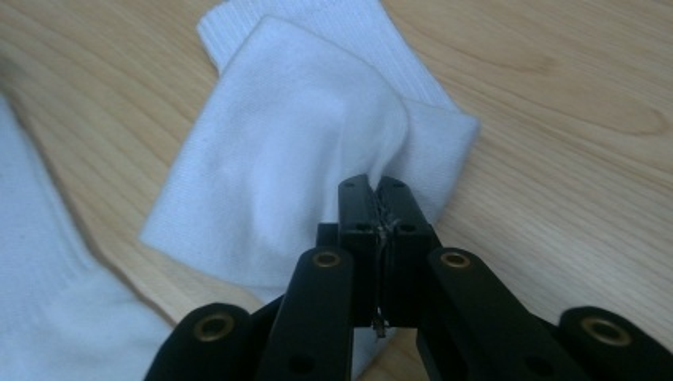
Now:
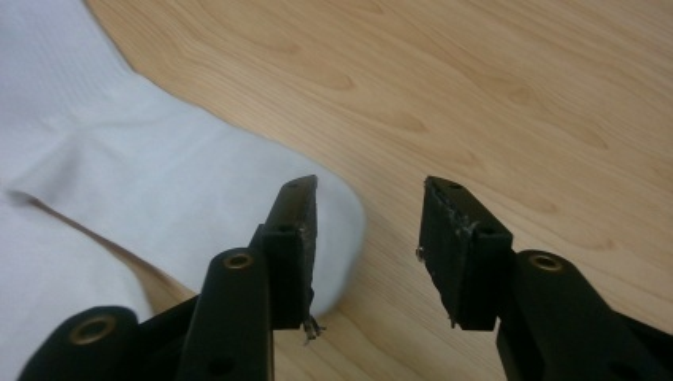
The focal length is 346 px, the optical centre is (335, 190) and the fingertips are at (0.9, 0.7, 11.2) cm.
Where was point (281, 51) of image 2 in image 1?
[526, 71]
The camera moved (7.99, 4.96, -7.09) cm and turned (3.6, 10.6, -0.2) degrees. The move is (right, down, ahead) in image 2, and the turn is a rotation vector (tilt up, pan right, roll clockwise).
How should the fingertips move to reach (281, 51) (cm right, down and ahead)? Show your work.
Same point in image 1: (526, 71)
Lens distortion: small
Corrected for the turn = (526, 71) rotated by (-3.6, -10.6, 0.2) degrees = (447, 103)
Parallax in x = 447 - 281 = 166 px
Pixels from centre = 447 - 335 = 112 px
Depth = (focal length * move right - pixels from centre * move ahead) / parallax = (346 * 7.99 - 112 * (-7.09)) / 166 = (2764.54 - (-794.08)) / 166 = 3558.62 / 166 = 21.4 cm
Right of the camera = (x - centre x) * depth / focal length = (281 - 335) * 21.4 / 346 = -3.3 cm
Down from the camera = (y - centre y) * depth / focal length = (51 - 190) * 21.4 / 346 = -8.6 cm
From the fingertips = (right, down, depth) - fingertips = (-3.3, -8.6, 21.4) - (0.9, 0.7, 11.2) = (-4.2, -9.3, 10.2) cm
Between the fingers? no
